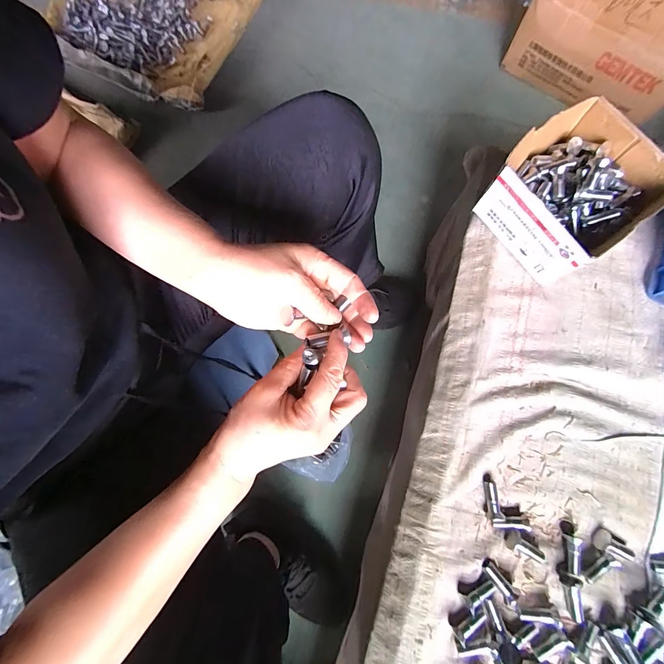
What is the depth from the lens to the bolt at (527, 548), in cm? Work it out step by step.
Opposite edges: (504, 536), (544, 554)
Physical size parallel to the image plane ≈ 4.5 cm
Apparent size = √((544 - 504)² + (554 - 536)²) = 44 px
Focal length ≈ 350 px
Depth = focal length × physical size / apparent size = 350 × 4.5 / 44 = 35.8 cm
